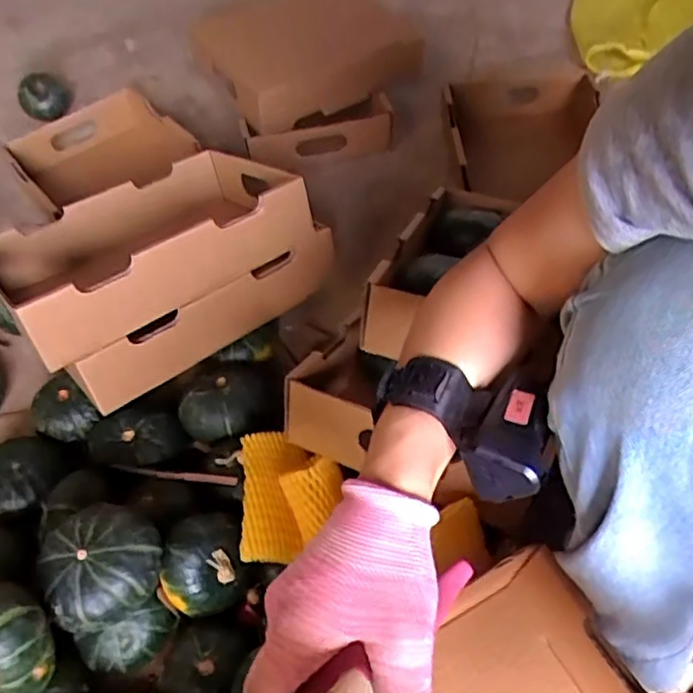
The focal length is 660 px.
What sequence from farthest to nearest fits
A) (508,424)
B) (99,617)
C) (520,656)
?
(99,617) > (520,656) > (508,424)

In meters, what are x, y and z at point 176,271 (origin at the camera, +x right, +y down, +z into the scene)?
(-0.155, -0.068, 0.596)

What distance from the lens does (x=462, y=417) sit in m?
0.357

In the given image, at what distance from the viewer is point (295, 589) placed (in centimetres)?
30.4

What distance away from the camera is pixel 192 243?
58.9 centimetres

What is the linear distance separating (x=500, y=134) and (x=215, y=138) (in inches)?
17.47

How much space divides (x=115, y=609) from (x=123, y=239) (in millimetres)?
419

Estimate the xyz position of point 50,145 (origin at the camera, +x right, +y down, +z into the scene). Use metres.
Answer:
(-0.402, -0.273, 0.892)

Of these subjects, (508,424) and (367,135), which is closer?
(508,424)

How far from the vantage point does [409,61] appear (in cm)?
101.0

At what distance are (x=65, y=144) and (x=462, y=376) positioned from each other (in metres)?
0.776

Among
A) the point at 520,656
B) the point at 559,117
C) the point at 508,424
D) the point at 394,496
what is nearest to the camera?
the point at 394,496

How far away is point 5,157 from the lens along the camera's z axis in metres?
0.826

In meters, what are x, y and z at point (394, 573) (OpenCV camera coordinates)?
(0.021, 0.102, 0.294)

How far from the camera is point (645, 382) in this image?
0.845ft

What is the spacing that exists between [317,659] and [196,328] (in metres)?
0.402

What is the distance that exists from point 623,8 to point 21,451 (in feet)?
4.224

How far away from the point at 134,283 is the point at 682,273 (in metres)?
0.452

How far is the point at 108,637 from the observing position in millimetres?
524

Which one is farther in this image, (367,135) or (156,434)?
(367,135)

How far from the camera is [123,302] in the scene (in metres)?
0.578

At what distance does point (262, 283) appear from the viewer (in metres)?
0.668

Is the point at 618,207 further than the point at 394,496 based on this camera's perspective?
No
